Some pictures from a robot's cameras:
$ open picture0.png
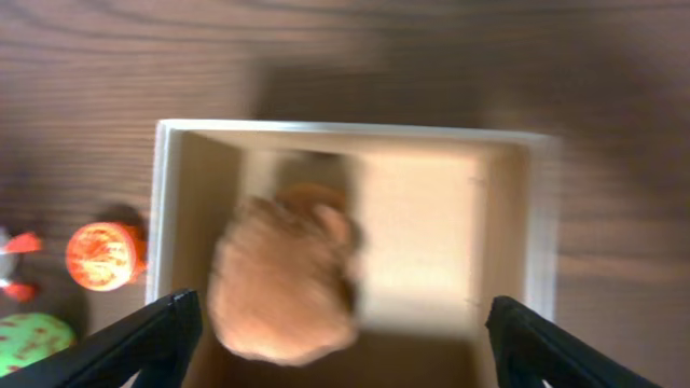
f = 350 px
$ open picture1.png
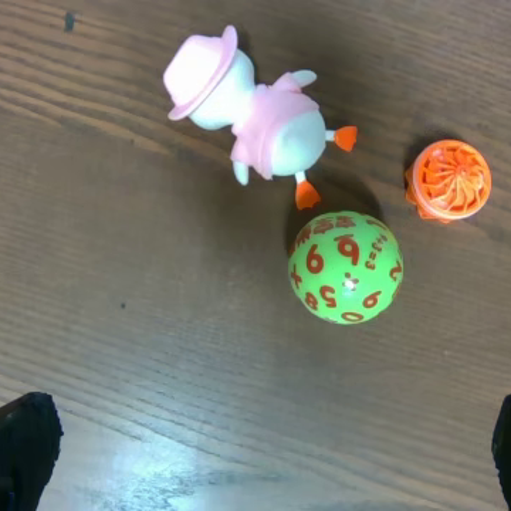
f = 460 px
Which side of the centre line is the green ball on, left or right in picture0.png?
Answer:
left
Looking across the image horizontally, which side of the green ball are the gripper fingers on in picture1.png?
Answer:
left
